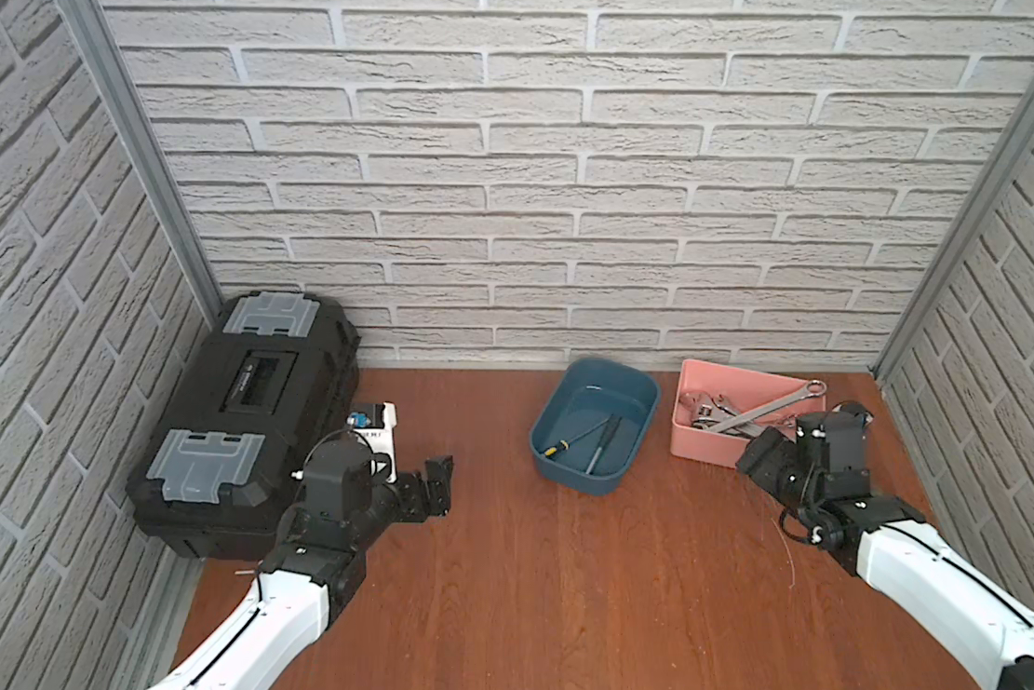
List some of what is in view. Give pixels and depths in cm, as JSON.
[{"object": "black yellow screwdriver", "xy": [560, 444], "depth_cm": 110.4}, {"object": "black tool in teal bin", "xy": [604, 424], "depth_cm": 114.5}]
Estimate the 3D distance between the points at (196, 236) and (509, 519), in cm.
65.7
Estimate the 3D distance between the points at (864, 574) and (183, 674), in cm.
56.7
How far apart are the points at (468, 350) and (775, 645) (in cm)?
71.3
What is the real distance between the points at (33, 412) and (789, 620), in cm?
96.7
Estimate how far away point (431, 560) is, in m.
0.99
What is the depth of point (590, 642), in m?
0.91
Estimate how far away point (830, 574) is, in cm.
97.7
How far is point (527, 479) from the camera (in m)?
1.08
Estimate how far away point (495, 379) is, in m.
1.21
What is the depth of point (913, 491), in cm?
107.3
